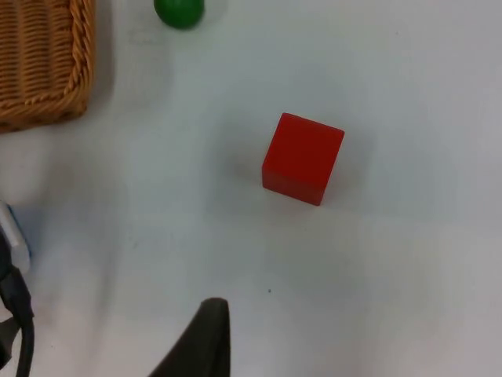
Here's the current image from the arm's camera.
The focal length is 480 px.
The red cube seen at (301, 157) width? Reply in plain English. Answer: The physical width of the red cube seen at (301, 157) comes out to 4.9 cm.
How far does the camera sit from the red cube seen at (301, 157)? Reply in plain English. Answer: Along the camera's viewing axis, the red cube seen at (301, 157) is 34.4 cm out.
